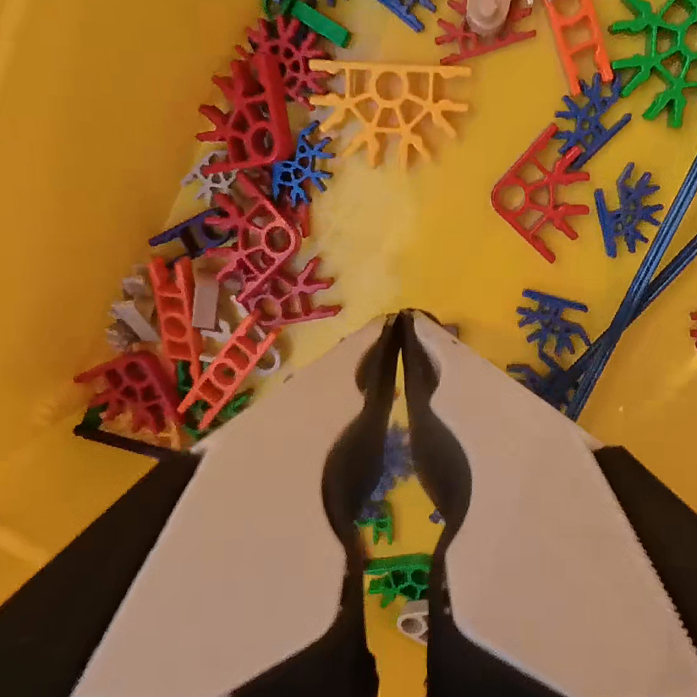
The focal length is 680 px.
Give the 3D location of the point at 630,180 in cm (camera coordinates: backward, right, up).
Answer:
(-16.4, 7.0, 4.0)

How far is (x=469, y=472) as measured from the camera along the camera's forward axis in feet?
0.30

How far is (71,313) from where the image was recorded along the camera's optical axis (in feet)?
0.58

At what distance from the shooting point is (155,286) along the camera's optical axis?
186 mm

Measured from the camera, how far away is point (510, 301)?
179mm

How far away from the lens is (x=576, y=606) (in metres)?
0.07

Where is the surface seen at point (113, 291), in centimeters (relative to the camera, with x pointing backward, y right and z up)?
(-18.7, -6.0, 1.4)

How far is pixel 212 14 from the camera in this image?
6.09 inches

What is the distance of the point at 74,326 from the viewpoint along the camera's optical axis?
0.18 meters

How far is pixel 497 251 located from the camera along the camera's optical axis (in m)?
0.17

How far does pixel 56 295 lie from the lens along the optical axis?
166mm
